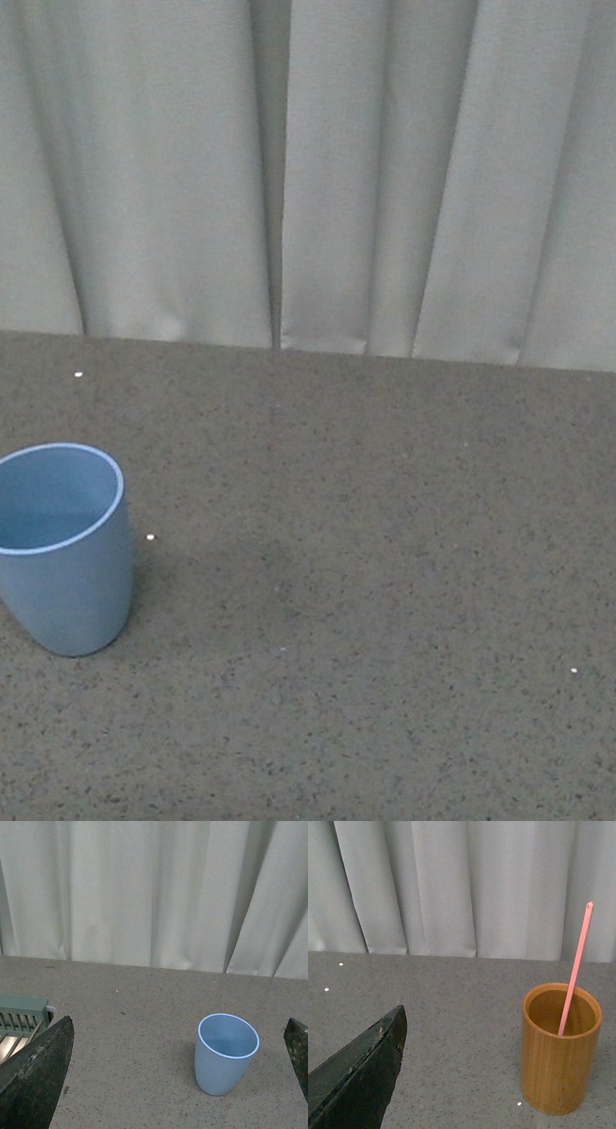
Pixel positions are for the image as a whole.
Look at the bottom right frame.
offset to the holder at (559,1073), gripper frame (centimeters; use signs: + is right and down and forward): (4.9, 20.7, 13.5)
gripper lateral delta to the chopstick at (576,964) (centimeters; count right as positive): 7.1
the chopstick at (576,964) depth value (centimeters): 34.2
